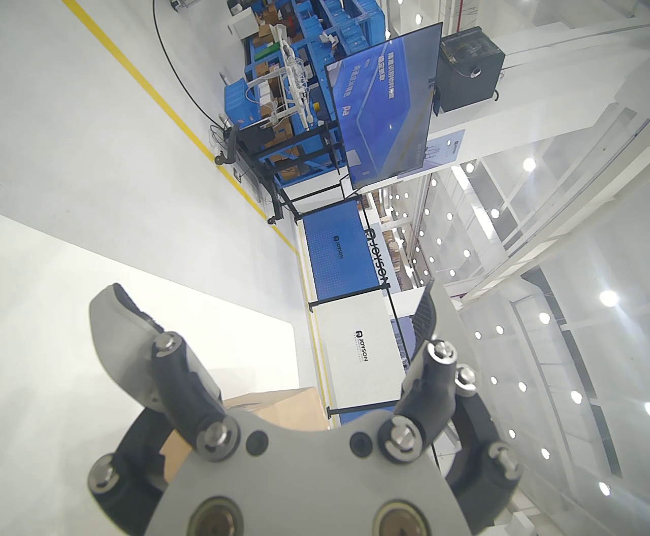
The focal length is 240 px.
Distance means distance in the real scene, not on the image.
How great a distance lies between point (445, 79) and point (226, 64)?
2478 mm

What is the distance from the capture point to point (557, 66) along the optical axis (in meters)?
2.73

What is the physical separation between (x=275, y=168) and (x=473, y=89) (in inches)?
98.35

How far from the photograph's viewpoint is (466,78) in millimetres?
2530

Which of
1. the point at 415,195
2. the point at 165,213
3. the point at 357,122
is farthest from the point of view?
the point at 415,195

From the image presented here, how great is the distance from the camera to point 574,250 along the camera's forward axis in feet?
12.10

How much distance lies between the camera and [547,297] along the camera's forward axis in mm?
4227

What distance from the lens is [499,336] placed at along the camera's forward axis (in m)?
5.32

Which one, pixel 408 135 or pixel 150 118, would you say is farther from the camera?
pixel 408 135

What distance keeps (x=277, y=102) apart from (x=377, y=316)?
8.912 feet

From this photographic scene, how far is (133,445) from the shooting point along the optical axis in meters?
0.07

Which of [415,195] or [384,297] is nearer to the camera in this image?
[384,297]

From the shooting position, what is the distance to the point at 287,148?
2.52 m

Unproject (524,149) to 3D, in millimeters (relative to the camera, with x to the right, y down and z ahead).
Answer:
(3463, -1987, 3694)

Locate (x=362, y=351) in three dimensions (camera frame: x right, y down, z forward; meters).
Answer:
(0.660, 1.001, 3.065)

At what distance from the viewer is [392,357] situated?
2935 millimetres

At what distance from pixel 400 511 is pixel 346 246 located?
11.894 feet

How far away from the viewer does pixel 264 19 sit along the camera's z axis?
11.687ft

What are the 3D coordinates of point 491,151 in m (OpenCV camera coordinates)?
(2.635, -1.770, 3.397)

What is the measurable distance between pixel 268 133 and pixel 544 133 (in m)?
3.85

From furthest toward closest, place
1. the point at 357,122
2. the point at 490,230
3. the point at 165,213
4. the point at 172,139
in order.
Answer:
the point at 490,230, the point at 357,122, the point at 172,139, the point at 165,213

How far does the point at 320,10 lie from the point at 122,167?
162.53 inches

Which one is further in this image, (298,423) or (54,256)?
(298,423)
